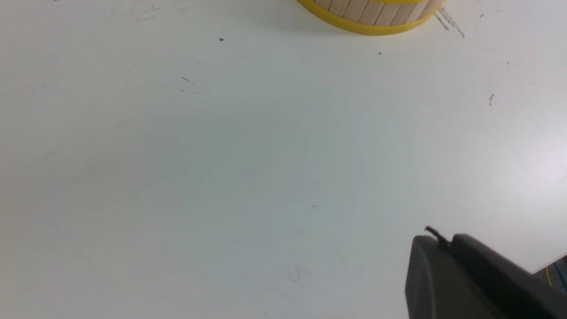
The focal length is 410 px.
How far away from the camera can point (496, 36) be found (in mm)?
505

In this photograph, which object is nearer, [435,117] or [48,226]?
[48,226]

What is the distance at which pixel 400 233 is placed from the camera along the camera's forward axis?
0.388 m

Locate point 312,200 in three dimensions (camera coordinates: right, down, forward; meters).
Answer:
(0.027, 0.039, 0.385)

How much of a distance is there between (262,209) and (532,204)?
0.929 feet

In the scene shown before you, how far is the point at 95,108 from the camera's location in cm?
38.5

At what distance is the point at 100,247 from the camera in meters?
0.341

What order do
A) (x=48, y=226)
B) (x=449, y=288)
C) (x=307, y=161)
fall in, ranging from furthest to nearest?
(x=307, y=161)
(x=48, y=226)
(x=449, y=288)

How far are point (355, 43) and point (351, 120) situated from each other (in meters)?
0.098

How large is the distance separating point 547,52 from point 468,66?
0.120m

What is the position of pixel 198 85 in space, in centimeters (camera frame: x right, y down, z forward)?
(-8.6, -7.4, 41.1)

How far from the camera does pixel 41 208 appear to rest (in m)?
0.345

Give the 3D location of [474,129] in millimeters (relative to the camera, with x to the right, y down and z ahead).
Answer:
(210, -33, 448)

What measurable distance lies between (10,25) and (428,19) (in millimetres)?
454

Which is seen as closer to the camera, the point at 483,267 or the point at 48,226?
the point at 483,267

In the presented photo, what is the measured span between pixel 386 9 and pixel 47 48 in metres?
0.344

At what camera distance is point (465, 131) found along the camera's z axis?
44.5 cm

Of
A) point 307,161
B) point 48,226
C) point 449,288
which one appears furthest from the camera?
point 307,161

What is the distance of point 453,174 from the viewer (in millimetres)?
422

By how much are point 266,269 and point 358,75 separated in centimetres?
23.2

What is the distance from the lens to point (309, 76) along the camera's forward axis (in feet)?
1.435

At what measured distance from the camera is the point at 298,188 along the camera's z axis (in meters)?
0.388
